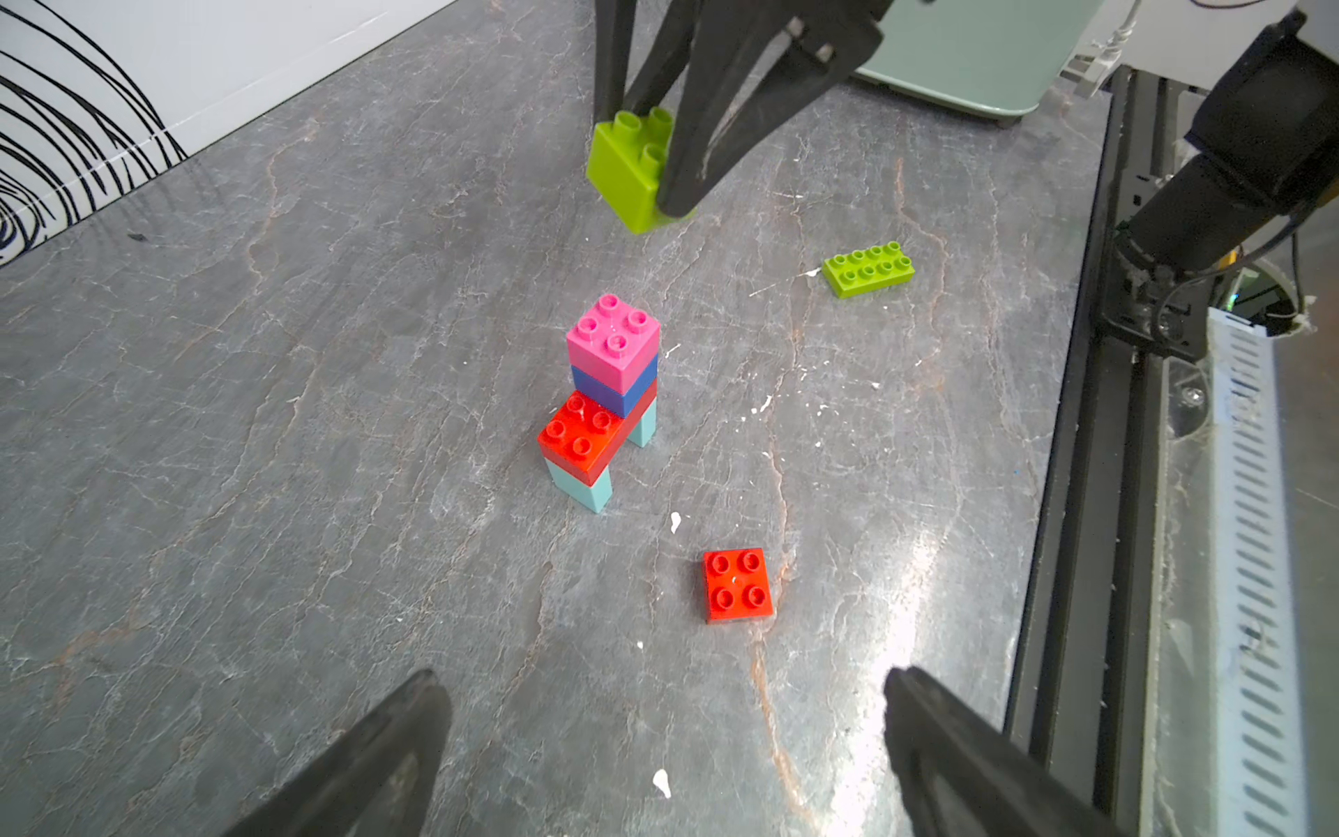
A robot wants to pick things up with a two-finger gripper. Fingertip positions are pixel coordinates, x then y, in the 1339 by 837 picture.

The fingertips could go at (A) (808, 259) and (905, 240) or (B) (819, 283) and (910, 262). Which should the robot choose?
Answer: B

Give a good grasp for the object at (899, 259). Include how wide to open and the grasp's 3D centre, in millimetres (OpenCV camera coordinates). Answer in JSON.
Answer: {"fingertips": [[850, 248], [882, 299]], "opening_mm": 52, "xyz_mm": [157, -109, 366]}

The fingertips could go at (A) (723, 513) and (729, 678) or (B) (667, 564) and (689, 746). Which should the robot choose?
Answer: A

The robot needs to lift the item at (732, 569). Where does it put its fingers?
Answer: [[683, 593], [782, 585]]

